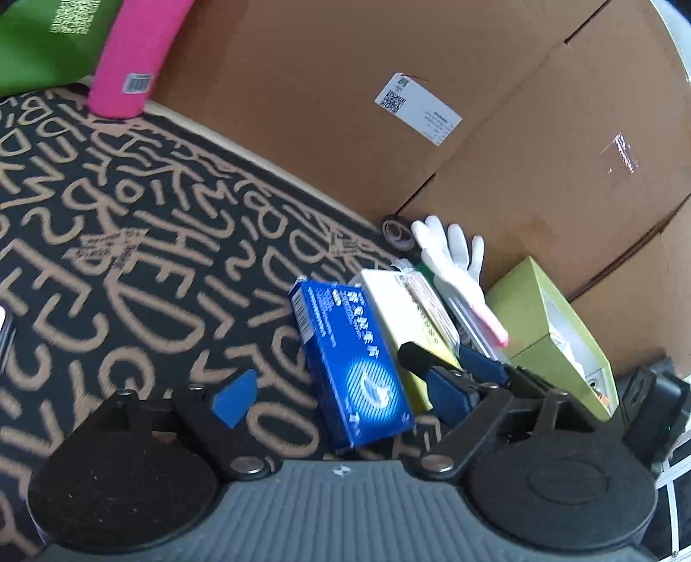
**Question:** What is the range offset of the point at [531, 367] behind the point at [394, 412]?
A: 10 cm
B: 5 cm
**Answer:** A

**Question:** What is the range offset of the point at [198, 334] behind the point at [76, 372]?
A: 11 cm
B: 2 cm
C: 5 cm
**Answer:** C

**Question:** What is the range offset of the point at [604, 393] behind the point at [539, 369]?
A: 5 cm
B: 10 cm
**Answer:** B

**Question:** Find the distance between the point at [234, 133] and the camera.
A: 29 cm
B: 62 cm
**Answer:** A

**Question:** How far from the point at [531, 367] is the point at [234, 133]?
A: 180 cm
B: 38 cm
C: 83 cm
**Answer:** B

